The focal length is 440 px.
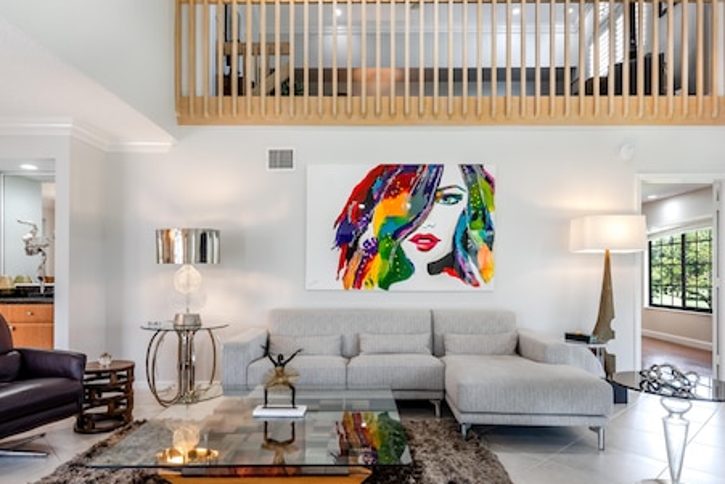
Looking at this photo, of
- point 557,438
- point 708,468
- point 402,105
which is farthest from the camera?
point 402,105

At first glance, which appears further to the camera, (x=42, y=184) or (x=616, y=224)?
(x=42, y=184)

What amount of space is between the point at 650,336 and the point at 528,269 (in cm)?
527

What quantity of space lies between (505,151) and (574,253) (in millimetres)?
1179

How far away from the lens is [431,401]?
3388 mm

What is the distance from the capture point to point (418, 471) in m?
2.30

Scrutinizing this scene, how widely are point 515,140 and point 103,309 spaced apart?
426 centimetres

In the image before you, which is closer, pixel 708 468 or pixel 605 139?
pixel 708 468

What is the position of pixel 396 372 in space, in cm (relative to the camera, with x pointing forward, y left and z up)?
(321, -25, -98)

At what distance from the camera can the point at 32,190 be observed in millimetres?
4508

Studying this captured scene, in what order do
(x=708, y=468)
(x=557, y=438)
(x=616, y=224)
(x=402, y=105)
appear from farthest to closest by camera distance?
(x=402, y=105), (x=616, y=224), (x=557, y=438), (x=708, y=468)

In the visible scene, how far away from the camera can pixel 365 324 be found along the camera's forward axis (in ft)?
12.7

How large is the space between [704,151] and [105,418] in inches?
222

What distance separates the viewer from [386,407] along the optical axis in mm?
2438

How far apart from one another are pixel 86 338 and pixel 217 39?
2994 mm

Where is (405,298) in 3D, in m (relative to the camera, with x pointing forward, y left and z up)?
(4.16, -0.42, -0.55)

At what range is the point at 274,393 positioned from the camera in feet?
8.74

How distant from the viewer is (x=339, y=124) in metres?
4.26

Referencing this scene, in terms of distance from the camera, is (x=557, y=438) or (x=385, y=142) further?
(x=385, y=142)

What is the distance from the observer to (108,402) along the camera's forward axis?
10.1 feet

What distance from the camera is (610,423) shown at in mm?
3142

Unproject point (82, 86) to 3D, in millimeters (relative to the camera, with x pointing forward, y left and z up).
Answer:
(3124, 1940, 1069)

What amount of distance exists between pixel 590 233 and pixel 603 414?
62.6 inches
